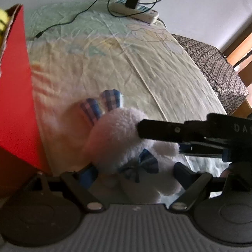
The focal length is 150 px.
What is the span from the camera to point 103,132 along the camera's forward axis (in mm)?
125

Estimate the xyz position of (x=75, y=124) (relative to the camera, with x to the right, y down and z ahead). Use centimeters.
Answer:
(-6.7, -0.2, 18.2)

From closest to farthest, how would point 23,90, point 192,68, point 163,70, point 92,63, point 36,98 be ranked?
point 23,90
point 36,98
point 92,63
point 163,70
point 192,68

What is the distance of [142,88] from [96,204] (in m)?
0.212

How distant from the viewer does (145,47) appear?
303mm

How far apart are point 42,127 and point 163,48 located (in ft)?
1.070

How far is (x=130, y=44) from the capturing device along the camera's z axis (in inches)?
11.48

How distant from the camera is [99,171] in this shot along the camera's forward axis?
12.9 cm

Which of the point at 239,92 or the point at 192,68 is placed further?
the point at 239,92

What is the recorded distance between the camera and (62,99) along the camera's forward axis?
192 millimetres

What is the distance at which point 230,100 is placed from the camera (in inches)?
26.23

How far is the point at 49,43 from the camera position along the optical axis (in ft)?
0.765

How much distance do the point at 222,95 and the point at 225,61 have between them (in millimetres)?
443

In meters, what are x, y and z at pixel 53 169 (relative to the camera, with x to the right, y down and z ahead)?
(-0.088, 0.051, 0.151)

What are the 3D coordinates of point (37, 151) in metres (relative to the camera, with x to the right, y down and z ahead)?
(-0.087, 0.024, 0.120)

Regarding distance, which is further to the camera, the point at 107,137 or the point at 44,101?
the point at 44,101

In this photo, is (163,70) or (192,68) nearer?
(163,70)

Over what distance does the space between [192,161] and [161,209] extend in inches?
6.98

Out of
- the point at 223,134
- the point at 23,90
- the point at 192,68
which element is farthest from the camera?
the point at 192,68

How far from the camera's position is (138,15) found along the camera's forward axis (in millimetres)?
355

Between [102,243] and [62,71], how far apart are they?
23.9 cm

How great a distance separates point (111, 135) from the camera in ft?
0.402

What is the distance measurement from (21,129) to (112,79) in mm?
172
